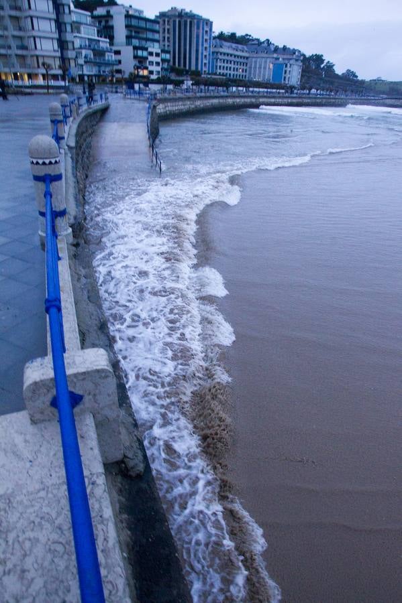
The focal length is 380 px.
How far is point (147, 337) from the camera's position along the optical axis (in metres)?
5.08

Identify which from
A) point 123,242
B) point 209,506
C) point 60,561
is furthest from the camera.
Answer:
point 123,242

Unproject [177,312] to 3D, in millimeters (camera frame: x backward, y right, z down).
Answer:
(-5648, -345, 163)

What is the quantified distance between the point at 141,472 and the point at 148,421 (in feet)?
4.36

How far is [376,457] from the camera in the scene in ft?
12.0

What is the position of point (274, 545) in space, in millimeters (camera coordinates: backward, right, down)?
(-2953, 562, 1879)

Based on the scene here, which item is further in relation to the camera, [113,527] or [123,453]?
[123,453]

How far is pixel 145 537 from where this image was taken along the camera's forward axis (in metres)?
2.19

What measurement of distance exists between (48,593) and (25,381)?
2.88 feet

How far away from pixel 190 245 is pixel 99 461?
645 cm

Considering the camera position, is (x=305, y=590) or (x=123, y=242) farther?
(x=123, y=242)

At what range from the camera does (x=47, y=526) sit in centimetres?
166

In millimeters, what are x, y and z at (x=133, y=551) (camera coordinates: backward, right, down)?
(-2068, -365, 1345)

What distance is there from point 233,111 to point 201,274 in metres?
57.7

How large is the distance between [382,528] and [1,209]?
21.3ft

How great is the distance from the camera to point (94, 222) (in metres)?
9.00

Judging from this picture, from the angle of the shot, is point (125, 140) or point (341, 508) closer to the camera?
point (341, 508)

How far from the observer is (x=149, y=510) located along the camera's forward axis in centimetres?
235

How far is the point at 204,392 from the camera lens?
14.0ft

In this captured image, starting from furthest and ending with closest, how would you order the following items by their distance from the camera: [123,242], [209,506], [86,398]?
1. [123,242]
2. [209,506]
3. [86,398]

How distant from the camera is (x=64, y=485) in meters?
1.80

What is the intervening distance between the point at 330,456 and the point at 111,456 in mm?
2270

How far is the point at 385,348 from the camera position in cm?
512
